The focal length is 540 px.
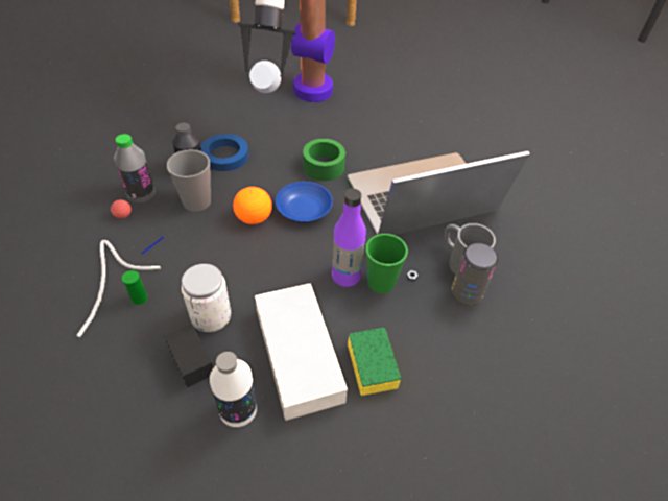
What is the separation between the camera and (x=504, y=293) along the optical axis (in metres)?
1.095

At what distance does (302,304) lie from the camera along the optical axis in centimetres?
99.9

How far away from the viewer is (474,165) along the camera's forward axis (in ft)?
3.461

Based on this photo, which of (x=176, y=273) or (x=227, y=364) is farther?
(x=176, y=273)

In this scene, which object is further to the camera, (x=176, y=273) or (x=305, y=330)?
(x=176, y=273)

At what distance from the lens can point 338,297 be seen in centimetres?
107.5

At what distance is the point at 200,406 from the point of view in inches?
36.27

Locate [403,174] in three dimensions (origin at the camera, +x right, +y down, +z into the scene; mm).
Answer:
(170, -185, 1304)

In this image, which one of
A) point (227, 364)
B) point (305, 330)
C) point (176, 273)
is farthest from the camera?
point (176, 273)

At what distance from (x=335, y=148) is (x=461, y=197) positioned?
0.349 meters

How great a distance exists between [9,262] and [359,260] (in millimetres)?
701

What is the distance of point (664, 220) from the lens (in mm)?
1250

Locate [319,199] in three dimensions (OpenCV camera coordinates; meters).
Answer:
(-0.032, -0.117, 1.243)

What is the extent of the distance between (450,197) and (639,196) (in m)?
0.542

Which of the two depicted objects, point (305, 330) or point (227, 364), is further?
point (305, 330)

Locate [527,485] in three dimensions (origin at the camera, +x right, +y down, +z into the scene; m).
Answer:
(0.312, 0.379, 0.848)

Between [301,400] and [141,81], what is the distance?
42.79 inches

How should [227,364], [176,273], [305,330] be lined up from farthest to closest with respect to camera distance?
[176,273] → [305,330] → [227,364]

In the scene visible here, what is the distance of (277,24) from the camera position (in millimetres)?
1144

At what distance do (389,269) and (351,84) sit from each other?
0.770 metres

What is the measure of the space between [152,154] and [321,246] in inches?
19.85

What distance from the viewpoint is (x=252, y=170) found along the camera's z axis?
1.311m

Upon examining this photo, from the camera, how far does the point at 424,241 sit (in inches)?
46.48
